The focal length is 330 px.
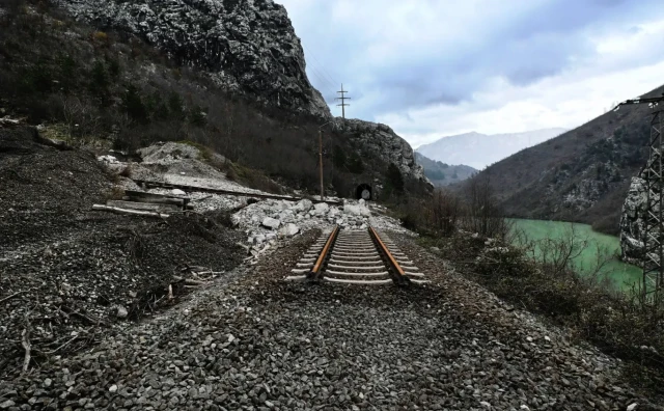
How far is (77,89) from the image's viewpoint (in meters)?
34.2

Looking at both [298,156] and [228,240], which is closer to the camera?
[228,240]

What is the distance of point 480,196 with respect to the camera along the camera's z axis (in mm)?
13695

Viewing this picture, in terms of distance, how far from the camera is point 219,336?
3438 mm

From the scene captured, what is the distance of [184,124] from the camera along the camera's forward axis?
35781 millimetres

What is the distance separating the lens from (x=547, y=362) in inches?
128

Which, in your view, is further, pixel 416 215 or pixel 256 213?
pixel 416 215

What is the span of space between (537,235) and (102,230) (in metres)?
49.5

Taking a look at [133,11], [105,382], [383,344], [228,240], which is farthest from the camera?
[133,11]

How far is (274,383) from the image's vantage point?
2865 mm

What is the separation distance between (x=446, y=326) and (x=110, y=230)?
6349mm

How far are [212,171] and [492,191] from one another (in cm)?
1844

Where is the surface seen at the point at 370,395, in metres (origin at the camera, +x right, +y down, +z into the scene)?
(0.33, 1.62, 2.82)

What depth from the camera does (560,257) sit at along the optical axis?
10.2m

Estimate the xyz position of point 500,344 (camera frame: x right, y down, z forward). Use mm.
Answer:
(1832, 1505, 3615)

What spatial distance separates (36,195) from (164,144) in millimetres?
20056

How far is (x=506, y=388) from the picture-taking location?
9.50 ft

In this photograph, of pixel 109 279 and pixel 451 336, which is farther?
pixel 109 279

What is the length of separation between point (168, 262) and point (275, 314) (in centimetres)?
326

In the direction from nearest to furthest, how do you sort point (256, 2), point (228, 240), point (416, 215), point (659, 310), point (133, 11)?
1. point (659, 310)
2. point (228, 240)
3. point (416, 215)
4. point (133, 11)
5. point (256, 2)

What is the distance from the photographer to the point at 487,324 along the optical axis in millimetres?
4039

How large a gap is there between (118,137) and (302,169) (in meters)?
22.0

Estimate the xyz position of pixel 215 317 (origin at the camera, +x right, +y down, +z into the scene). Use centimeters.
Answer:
(-137, 131, 390)
